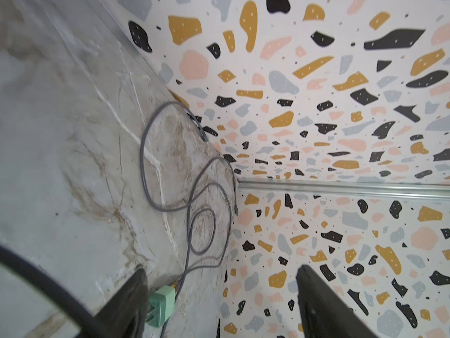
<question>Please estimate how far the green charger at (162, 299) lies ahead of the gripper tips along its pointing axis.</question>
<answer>13.9 centimeters</answer>
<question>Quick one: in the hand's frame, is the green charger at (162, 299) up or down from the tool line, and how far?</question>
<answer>Down 24.8 centimeters</answer>
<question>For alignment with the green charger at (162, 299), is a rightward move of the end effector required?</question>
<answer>No</answer>
